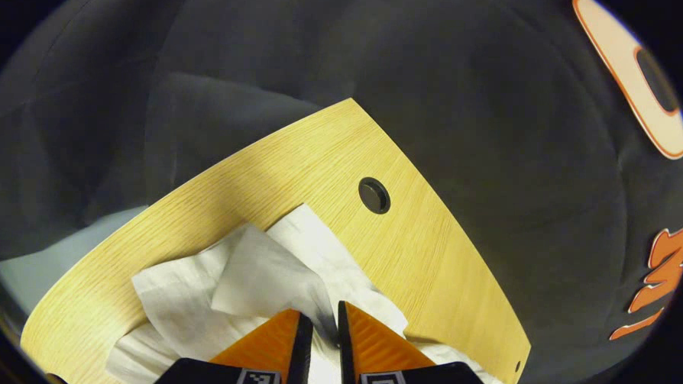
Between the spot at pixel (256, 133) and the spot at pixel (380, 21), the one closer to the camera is the spot at pixel (380, 21).
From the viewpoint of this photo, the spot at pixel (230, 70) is 33.4 cm away.
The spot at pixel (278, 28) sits 28.3 cm from the camera.
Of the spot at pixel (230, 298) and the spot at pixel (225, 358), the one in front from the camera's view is the spot at pixel (225, 358).
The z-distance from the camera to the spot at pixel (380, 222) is 31.5 cm.
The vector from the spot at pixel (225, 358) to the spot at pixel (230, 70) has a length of 43.2 cm.
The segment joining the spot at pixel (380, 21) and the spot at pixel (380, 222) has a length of 31.6 cm.
